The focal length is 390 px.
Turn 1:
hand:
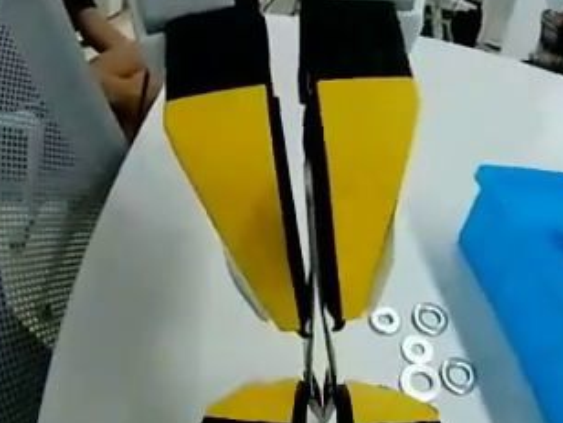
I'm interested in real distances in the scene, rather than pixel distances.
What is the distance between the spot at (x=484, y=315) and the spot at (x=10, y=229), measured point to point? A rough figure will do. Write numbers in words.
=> twenty-eight centimetres
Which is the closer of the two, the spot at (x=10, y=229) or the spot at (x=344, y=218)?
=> the spot at (x=344, y=218)
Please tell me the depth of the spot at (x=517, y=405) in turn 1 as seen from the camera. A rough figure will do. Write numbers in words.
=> fourteen centimetres
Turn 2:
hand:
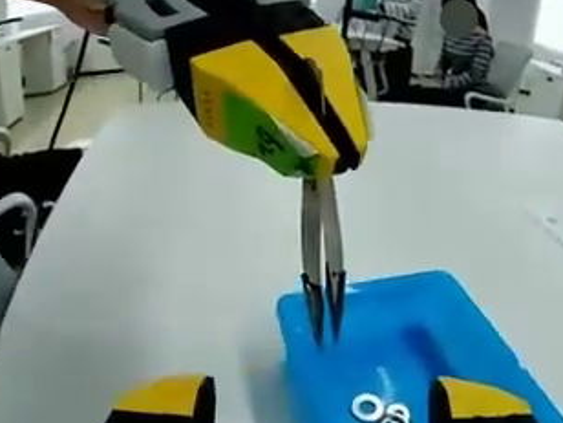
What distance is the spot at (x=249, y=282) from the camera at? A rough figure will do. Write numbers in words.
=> thirty-one centimetres
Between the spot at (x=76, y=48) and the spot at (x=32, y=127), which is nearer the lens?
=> the spot at (x=32, y=127)
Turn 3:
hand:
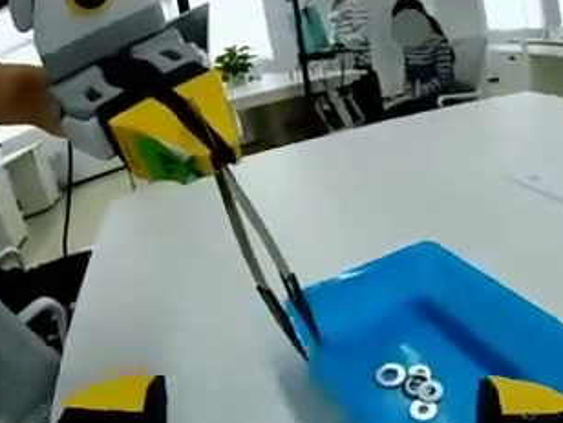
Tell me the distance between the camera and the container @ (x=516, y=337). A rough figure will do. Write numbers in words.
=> twenty centimetres
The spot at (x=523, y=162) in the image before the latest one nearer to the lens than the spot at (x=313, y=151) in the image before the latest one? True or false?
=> false
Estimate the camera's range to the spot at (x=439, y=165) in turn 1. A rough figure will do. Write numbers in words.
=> thirty centimetres
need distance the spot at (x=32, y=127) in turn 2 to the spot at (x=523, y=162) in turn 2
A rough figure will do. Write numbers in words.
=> three hundred twenty-five centimetres
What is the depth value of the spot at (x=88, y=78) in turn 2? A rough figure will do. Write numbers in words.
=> four hundred one centimetres
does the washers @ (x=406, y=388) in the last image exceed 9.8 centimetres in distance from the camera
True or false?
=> true
